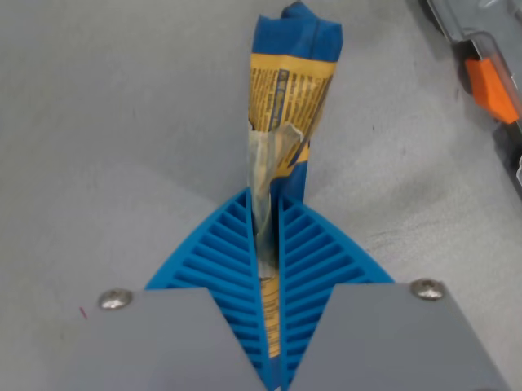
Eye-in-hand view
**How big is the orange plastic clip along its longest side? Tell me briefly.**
That's around 2.7 centimeters.

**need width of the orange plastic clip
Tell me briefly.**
I'd estimate 1.1 centimeters.

